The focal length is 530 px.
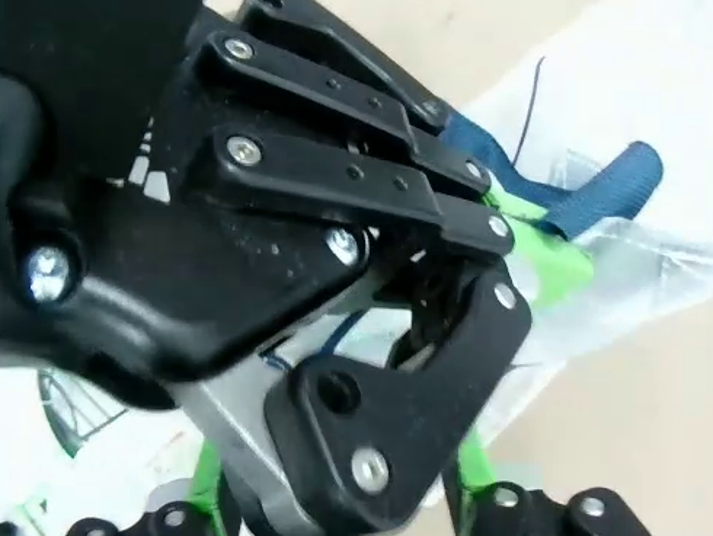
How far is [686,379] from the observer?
0.341 m

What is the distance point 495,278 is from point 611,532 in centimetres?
5.8

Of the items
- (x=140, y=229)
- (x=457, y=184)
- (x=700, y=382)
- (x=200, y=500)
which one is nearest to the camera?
(x=140, y=229)

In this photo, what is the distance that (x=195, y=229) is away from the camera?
0.244 ft

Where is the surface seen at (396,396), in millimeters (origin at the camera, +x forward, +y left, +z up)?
(80, -6, -20)

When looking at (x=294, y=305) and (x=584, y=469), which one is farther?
(x=584, y=469)

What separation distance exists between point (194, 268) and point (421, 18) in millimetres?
378

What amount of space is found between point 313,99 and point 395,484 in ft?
0.237

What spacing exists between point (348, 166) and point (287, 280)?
2.4 centimetres

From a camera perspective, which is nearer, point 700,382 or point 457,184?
point 457,184

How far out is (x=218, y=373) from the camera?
0.234 ft

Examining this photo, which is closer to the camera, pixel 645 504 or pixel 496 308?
pixel 496 308

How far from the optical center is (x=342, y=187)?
8.7 cm

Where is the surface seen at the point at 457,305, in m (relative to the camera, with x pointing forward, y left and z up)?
(0.104, -0.020, -0.007)

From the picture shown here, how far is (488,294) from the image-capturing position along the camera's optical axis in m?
0.105

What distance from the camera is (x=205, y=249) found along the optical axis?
74 mm

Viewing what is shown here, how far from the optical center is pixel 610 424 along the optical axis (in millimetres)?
351

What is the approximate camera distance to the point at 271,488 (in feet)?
0.234

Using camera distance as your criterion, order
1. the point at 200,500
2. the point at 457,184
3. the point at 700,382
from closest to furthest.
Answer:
the point at 200,500 → the point at 457,184 → the point at 700,382

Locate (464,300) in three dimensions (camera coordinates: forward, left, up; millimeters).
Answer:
(104, -22, -6)

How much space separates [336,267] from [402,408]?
0.025 metres

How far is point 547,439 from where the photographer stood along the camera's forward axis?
36.0cm

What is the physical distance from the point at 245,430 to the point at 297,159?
0.043 meters
